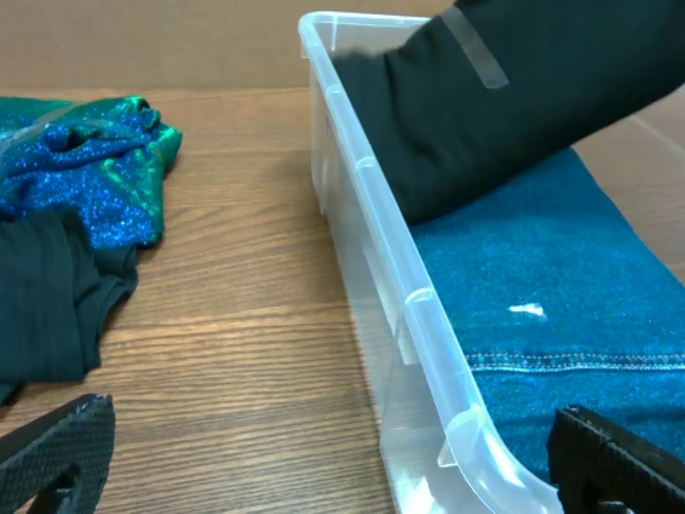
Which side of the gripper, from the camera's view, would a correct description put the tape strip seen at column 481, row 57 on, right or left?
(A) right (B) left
A
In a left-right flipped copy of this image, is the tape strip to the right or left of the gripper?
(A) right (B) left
B
